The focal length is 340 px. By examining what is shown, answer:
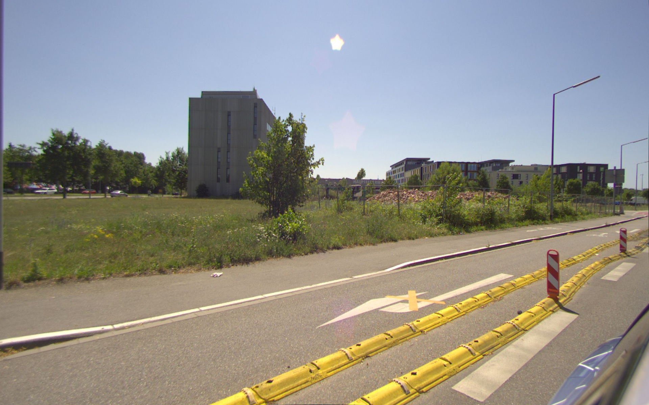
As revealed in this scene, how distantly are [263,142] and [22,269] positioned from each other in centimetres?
1211

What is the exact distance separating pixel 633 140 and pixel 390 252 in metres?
48.5

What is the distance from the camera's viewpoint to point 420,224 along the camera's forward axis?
13.6 m

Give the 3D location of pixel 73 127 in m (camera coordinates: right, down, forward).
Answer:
(-37.94, -10.57, 51.57)

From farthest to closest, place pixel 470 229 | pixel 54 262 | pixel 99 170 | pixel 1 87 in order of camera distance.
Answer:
pixel 99 170, pixel 470 229, pixel 54 262, pixel 1 87

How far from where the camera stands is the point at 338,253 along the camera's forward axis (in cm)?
862

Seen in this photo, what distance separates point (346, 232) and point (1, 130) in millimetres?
8173

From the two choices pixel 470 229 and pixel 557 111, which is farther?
pixel 557 111

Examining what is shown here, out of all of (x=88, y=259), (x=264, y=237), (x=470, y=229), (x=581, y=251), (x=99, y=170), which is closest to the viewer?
(x=88, y=259)

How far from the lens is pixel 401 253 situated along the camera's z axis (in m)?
8.64

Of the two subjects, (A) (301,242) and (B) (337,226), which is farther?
(B) (337,226)

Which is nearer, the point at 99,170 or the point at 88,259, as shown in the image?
the point at 88,259

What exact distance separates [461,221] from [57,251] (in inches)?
567

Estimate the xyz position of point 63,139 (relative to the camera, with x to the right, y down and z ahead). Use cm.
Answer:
(-3892, -865, 5093)

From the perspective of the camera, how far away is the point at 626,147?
40.9 m

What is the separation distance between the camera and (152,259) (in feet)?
22.2

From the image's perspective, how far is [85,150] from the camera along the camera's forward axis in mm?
52632

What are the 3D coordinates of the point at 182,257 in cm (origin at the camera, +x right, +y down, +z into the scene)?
(-290, 119, 707)

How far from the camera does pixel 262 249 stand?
25.8 ft

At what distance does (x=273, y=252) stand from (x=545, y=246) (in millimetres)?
9097

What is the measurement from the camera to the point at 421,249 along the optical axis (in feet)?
30.4

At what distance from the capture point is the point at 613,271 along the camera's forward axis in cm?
710

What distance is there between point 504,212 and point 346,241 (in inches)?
493
